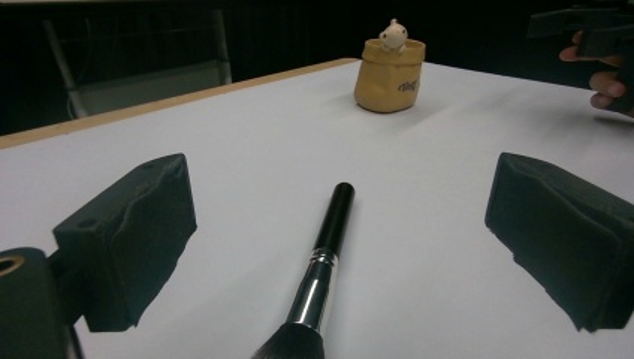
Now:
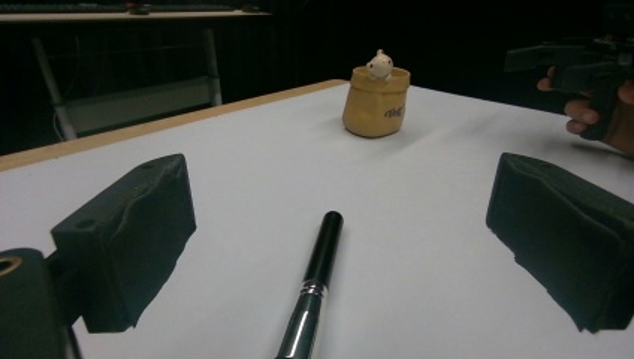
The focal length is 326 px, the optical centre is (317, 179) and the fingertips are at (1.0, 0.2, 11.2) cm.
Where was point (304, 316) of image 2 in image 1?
[314, 284]
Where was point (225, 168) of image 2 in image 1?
[233, 144]
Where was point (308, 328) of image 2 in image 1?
[318, 295]
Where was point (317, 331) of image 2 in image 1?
[327, 301]
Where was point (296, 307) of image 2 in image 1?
[305, 276]
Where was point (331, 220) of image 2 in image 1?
[342, 191]
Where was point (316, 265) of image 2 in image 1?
[326, 234]
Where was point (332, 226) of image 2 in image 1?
[343, 197]
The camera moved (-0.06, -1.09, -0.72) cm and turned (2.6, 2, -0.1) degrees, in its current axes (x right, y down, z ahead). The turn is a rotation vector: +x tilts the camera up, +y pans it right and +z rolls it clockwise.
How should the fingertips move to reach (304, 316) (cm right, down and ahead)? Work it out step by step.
Match in image 1: (314, 284)
Lens distortion: small
Without the rotation = (314, 284) rotated by (-2.6, -2, 0.1) degrees = (302, 301)
Parallax in y = 301 − 316 = -15 px
Pixels from centre = 301 − 179 = 122 px
Depth = (focal length × move down − pixels from centre × move ahead) ÷ parallax = (326 × (-1.09) − 122 × (-0.72)) ÷ (-15) = (-355.34 − (-87.84)) ÷ (-15) = -267.5 ÷ (-15) = 17.8 cm
Right of the camera = (x − centre x) × depth ÷ focal length = (304 − 317) × 17.8 ÷ 326 = -0.7 cm
Down from the camera = (y − centre y) × depth ÷ focal length = (316 − 179) × 17.8 ÷ 326 = 7.5 cm
From the fingertips = (right, down, depth) − fingertips = (-0.7, 7.5, 17.8) − (1.0, 0.2, 11.2) = (-1.7, 7.3, 6.6) cm
Between the fingers? no
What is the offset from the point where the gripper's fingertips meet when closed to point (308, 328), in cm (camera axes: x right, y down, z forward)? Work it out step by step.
Match in image 1: (318, 295)
Lens distortion: small
Without the rotation = (318, 295) rotated by (-2.6, -2, 0.1) degrees = (306, 312)
Parallax in y = 312 − 328 = -16 px
Pixels from centre = 312 − 179 = 133 px
Depth = (focal length × move down − pixels from centre × move ahead) ÷ parallax = (326 × (-1.09) − 133 × (-0.72)) ÷ (-16) = (-355.34 − (-95.76)) ÷ (-16) = -259.58 ÷ (-16) = 16.2 cm
Right of the camera = (x − centre x) × depth ÷ focal length = (308 − 317) × 16.2 ÷ 326 = -0.4 cm
Down from the camera = (y − centre y) × depth ÷ focal length = (328 − 179) × 16.2 ÷ 326 = 7.4 cm
From the fingertips = (right, down, depth) − fingertips = (-0.4, 7.4, 16.2) − (1.0, 0.2, 11.2) = (-1.4, 7.2, 5.0) cm
Between the fingers? no
